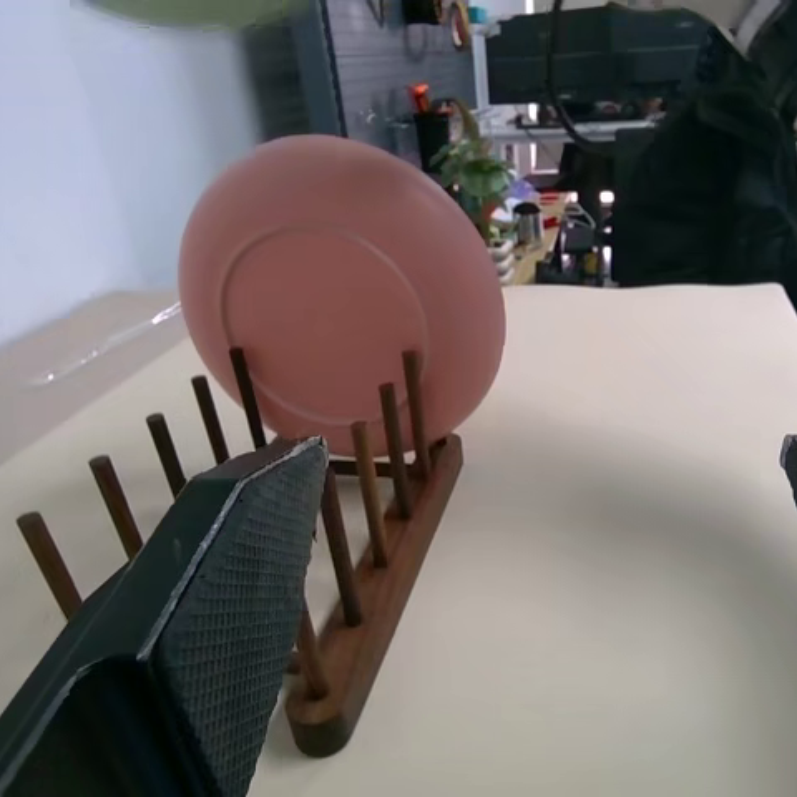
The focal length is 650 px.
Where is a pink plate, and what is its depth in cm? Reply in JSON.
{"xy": [331, 261], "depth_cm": 34.2}
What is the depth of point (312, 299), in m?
0.35
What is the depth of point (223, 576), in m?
0.07
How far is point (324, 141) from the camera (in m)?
0.32
